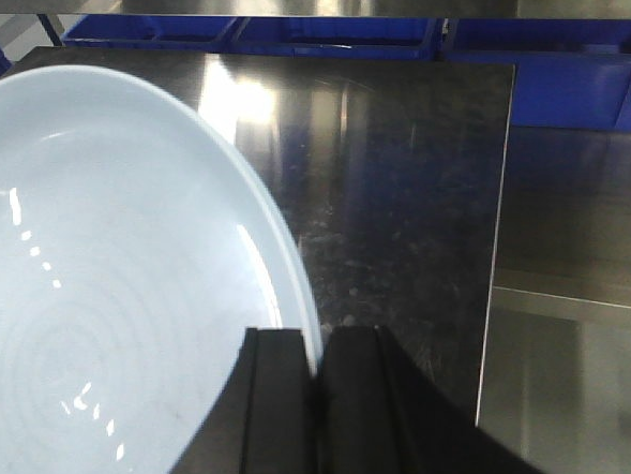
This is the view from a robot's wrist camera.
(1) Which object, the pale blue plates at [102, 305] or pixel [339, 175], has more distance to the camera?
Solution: pixel [339, 175]
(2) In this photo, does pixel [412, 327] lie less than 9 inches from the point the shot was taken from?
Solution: No.
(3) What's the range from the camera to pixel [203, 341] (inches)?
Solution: 5.9
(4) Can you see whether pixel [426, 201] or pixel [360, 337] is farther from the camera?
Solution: pixel [426, 201]
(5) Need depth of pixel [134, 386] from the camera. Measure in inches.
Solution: 6.1
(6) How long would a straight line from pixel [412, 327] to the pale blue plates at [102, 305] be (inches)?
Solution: 8.4
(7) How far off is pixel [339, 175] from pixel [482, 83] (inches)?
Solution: 6.7
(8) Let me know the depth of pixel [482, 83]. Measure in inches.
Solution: 19.2
